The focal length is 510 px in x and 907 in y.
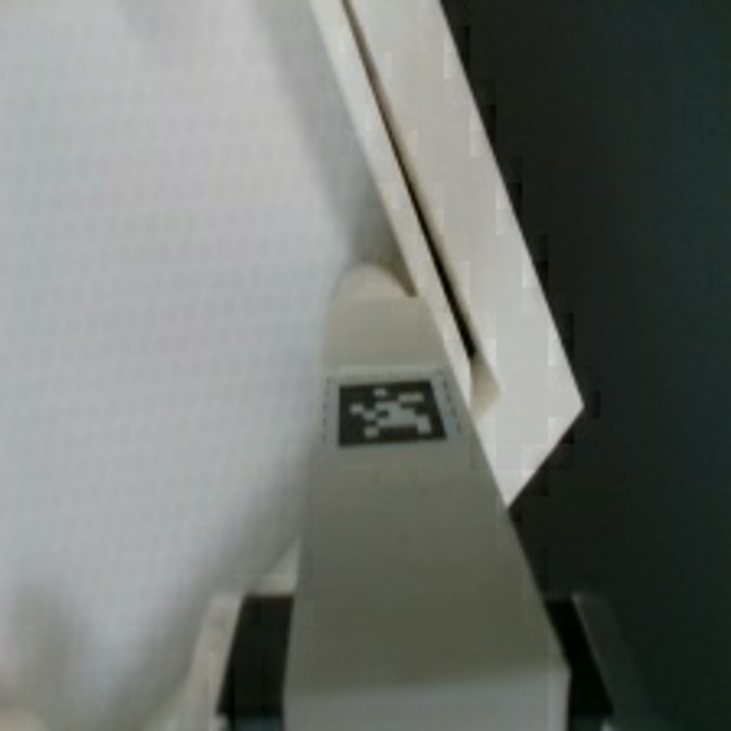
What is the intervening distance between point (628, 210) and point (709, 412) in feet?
0.193

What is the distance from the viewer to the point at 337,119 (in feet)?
0.574

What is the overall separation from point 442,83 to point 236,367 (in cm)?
9.0

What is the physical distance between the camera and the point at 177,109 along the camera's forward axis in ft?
0.560

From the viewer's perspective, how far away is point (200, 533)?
19.1cm

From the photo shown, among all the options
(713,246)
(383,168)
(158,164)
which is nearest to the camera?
(383,168)

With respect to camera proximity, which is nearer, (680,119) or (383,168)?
(383,168)

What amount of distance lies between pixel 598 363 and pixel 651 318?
2.2 cm

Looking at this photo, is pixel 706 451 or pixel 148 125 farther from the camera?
pixel 706 451

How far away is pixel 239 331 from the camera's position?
0.182 metres

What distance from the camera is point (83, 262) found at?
0.175 m

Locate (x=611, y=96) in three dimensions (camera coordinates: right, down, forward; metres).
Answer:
(0.085, -0.052, 0.182)

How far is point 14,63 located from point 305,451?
0.388 feet

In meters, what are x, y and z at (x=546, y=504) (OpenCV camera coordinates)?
(0.069, 0.032, 0.202)

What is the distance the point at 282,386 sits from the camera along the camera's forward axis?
0.186m

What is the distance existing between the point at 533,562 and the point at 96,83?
0.185m

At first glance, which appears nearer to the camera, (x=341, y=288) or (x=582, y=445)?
(x=341, y=288)

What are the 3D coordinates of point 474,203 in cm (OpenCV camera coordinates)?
(3.1, -2.6, 15.6)

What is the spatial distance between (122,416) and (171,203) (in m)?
0.047

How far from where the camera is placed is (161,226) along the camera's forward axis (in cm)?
17.5

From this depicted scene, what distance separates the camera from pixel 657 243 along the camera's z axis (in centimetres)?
19.1

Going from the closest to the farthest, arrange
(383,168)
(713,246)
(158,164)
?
(383,168), (158,164), (713,246)

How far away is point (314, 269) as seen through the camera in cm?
18.1
